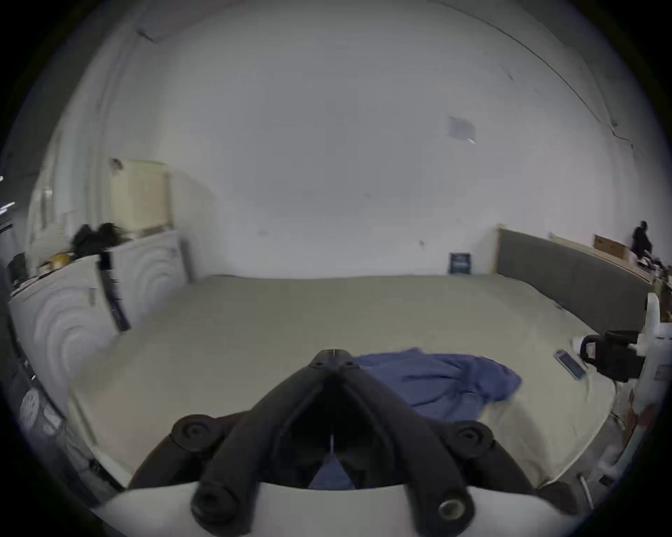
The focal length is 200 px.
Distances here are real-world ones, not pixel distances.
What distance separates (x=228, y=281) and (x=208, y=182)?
0.665 meters

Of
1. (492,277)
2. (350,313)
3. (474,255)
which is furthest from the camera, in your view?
(474,255)

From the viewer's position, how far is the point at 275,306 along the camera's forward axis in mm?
793

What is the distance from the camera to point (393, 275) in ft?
3.992

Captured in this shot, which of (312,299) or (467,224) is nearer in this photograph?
(312,299)

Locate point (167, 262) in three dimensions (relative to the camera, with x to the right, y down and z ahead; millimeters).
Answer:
(-1017, -44, 916)

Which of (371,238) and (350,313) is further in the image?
(371,238)

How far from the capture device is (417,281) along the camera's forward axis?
3.415ft

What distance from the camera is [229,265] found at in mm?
1201

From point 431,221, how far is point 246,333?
3.756ft

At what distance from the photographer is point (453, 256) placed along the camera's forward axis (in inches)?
46.29

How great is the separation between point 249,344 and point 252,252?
2.519ft

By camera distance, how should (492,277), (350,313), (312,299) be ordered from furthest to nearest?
(492,277) → (312,299) → (350,313)

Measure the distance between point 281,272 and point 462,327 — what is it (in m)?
1.014

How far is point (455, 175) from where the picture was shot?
1024mm

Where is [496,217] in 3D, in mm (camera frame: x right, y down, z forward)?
(1141, -370, 1090)

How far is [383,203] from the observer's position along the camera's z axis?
42.83 inches

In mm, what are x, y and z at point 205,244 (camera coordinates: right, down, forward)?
(-893, -171, 1162)

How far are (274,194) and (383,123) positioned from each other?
0.771 m

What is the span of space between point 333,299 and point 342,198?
1.904 ft

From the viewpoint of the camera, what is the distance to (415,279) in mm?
1079

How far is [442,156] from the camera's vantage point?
3.255 ft

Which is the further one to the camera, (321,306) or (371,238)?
(371,238)
